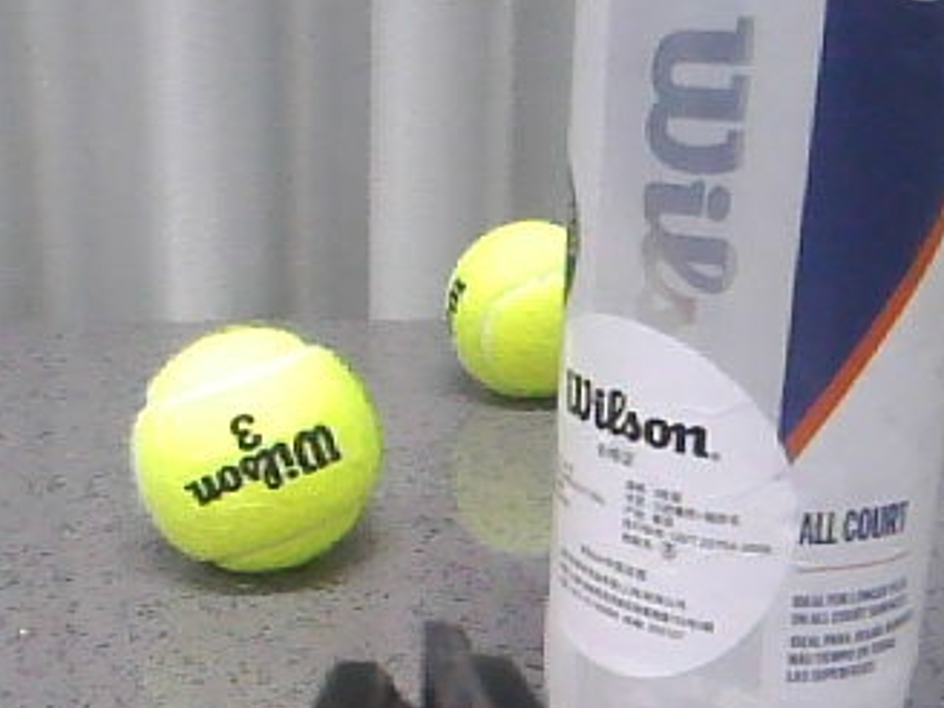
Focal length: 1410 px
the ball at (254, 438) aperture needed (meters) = 0.065
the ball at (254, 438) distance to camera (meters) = 0.364
